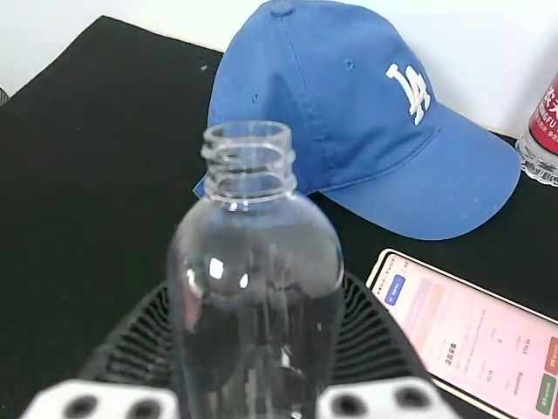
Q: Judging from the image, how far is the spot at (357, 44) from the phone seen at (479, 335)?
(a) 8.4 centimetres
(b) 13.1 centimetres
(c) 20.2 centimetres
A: c
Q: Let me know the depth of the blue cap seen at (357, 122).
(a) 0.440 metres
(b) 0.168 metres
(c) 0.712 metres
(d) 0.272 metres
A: d
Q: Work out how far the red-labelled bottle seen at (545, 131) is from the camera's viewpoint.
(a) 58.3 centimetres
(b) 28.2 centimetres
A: b
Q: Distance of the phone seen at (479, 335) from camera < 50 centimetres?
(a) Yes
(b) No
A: a
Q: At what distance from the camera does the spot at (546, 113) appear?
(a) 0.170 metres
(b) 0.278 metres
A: b
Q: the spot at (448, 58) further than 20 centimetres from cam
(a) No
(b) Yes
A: b
